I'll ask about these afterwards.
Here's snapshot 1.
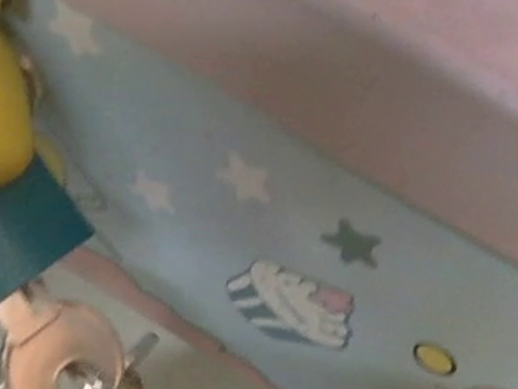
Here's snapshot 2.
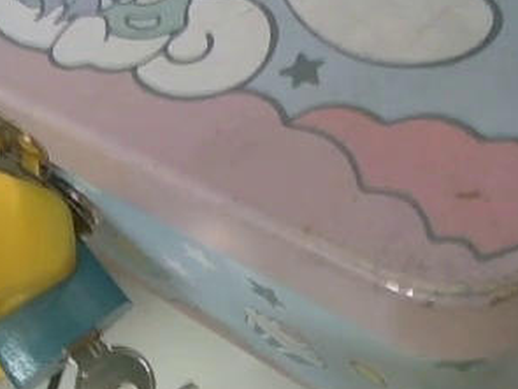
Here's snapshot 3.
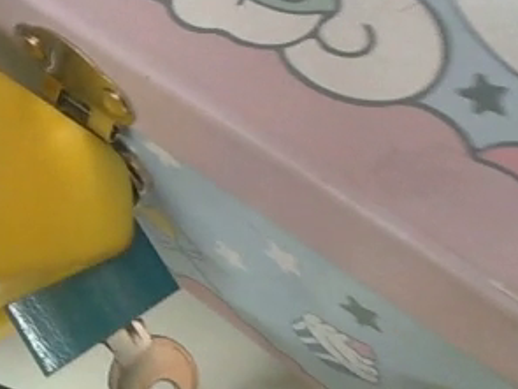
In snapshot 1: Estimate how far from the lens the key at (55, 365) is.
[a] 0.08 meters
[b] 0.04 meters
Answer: [a]
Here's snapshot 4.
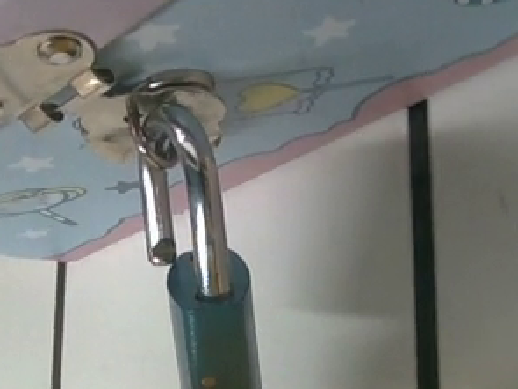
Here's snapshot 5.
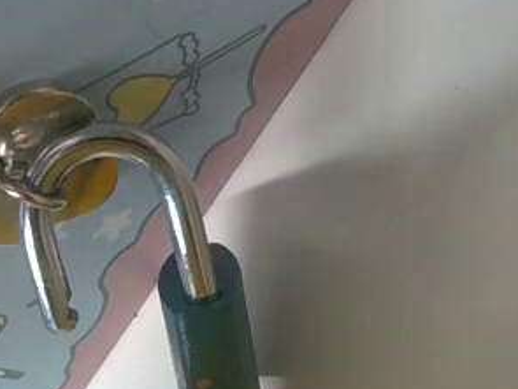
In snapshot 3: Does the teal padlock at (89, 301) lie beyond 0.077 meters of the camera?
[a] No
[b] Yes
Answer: [b]
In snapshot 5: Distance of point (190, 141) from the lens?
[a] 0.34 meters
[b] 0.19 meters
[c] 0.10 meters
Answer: [c]
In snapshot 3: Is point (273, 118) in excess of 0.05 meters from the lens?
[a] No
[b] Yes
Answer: [b]
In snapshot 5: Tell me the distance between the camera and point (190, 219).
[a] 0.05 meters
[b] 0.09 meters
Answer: [b]
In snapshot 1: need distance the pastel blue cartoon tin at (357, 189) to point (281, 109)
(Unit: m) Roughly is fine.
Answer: 0.01 meters
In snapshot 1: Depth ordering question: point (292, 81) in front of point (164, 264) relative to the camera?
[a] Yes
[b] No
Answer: [a]
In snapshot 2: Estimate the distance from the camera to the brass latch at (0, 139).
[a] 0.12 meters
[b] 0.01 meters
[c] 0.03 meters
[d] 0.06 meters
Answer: [a]
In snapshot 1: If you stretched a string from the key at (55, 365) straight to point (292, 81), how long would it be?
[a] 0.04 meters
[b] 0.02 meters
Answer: [a]
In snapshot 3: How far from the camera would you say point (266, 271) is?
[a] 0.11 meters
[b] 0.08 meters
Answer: [a]
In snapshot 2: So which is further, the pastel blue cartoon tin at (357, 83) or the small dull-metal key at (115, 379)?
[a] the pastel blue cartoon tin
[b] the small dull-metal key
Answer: [b]
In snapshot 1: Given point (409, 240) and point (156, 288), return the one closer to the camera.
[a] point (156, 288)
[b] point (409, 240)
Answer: [b]
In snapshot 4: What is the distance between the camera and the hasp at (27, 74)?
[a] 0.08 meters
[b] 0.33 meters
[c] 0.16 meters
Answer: [a]
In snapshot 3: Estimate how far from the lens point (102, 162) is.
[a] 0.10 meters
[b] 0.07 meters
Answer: [a]
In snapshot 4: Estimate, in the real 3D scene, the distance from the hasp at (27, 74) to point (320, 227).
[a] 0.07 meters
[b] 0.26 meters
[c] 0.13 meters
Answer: [a]
